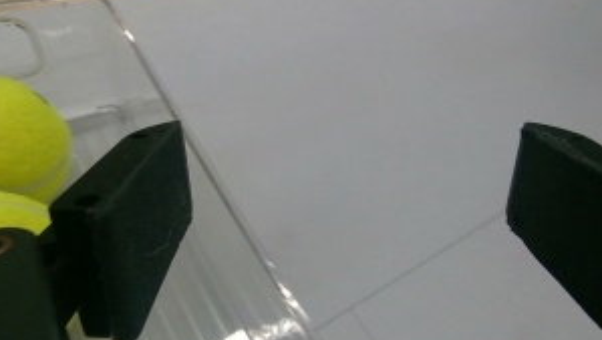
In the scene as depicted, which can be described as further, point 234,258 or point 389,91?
point 389,91

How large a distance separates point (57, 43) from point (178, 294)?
20.7 cm

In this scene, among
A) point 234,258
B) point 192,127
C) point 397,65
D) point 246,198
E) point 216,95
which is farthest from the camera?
point 397,65

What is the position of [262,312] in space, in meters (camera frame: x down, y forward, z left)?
(0.067, 0.204, 0.018)

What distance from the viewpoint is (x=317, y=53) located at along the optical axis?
343mm

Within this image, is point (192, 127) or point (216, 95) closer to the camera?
point (192, 127)

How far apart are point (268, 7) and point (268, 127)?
5.72 inches

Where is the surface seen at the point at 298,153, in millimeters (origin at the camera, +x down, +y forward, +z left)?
(-10, 272, 1)

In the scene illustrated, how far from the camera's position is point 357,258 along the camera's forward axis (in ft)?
0.759

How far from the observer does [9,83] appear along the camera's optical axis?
189 millimetres

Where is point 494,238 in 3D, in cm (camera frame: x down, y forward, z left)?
(4.1, 25.6, -11.6)

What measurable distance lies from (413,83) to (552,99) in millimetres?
126

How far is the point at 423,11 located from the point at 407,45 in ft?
0.217

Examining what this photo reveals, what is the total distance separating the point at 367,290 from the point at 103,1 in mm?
196

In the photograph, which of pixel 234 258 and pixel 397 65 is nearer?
pixel 234 258

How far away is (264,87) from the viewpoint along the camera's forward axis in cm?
30.8

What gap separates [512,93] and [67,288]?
0.362 metres

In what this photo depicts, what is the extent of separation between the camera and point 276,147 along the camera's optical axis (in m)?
0.273

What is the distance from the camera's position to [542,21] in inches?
17.53

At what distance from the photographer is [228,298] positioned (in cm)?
20.6

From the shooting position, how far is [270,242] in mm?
229

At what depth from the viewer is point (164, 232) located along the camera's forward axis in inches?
3.60

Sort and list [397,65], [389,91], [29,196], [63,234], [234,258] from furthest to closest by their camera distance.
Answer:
[397,65]
[389,91]
[234,258]
[29,196]
[63,234]
